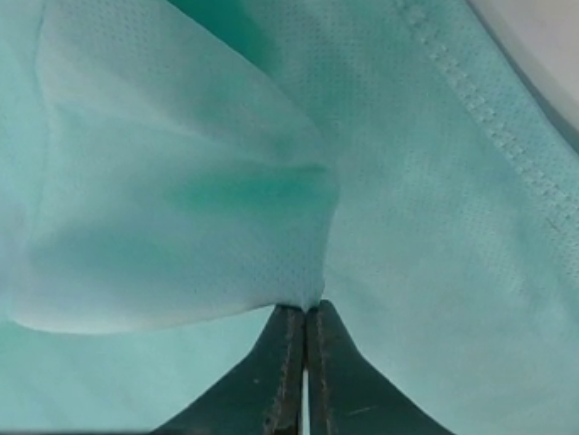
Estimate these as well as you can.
The distance from the camera to the spot at (244, 41) is 170 mm.
When the spot at (7, 396) and the spot at (444, 131) are compared by distance to the camera, the closer is the spot at (444, 131).
From the viewpoint of this photo, the spot at (244, 220) is 166 mm away.
The spot at (197, 22) lies at roughly 156 mm from the camera.
The z-distance from the camera to the spot at (170, 242) is 175 mm.
The distance between the lens and the spot at (55, 39) is 163 mm.
The actual distance between the spot at (444, 131) and the spot at (170, 242) is close to 79 mm.
